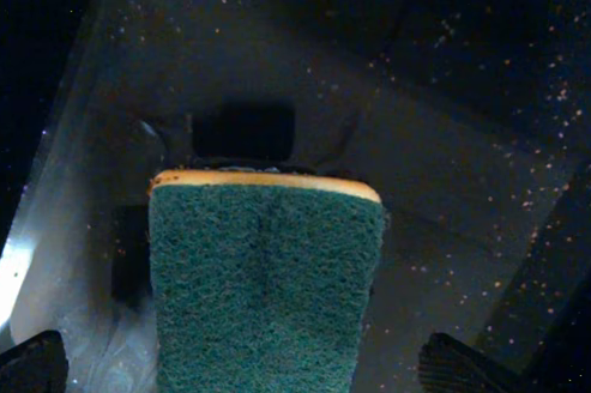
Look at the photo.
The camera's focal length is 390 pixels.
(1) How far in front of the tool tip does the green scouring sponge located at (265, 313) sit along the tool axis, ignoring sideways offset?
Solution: About 8 millimetres along the axis.
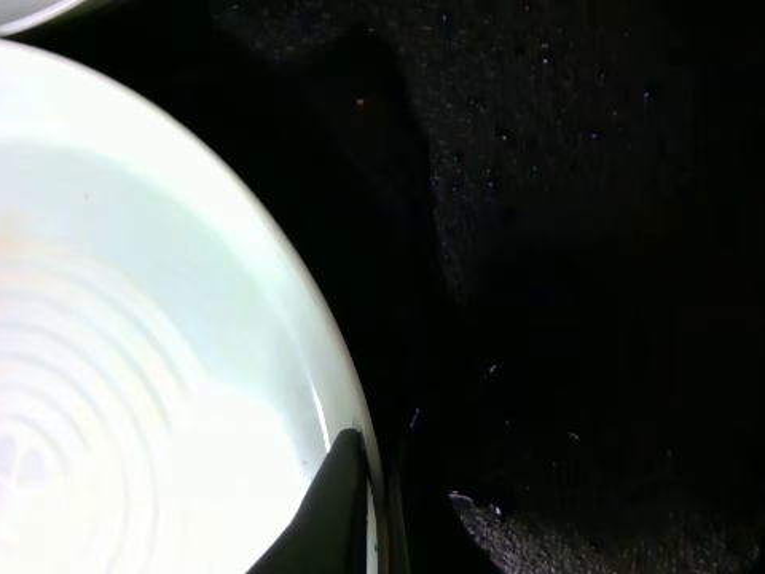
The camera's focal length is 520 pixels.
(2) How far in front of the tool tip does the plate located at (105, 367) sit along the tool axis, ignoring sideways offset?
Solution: About 17 millimetres along the axis.
